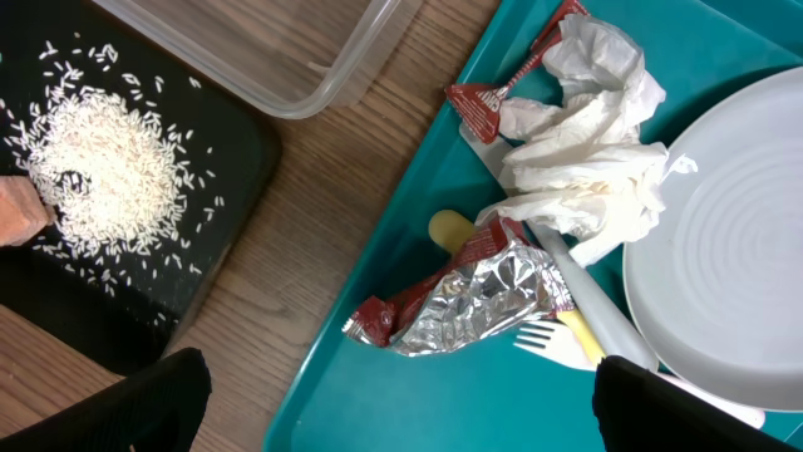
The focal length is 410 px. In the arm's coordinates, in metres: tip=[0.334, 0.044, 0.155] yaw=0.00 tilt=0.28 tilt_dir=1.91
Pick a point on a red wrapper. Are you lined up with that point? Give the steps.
Red wrapper: pixel (383, 318)
Going straight down, the gripper lands at: (426, 234)
Gap right in the image ≈ -0.022 m
Gap up in the image ≈ -0.041 m
Image right, in the arm's axes = (cos(yaw), sin(yaw)) = (cos(0.00), sin(0.00)) = (1.000, 0.000)
Image up, in the arm's axes = (-sin(yaw), cos(yaw)) = (0.000, 1.000)
Move = gap right * image right + gap up * image up = -0.022 * (1.000, 0.000) + (-0.041) * (0.000, 1.000) = (-0.022, -0.041) m
Goal = tip + move = (0.334, 0.044) + (-0.022, -0.041) = (0.312, 0.003) m
Length of the move = sqrt((-0.022)^2 + (-0.041)^2) = 0.047 m
Lined up (within 0.02 m)? 0.047 >= 0.02, so no
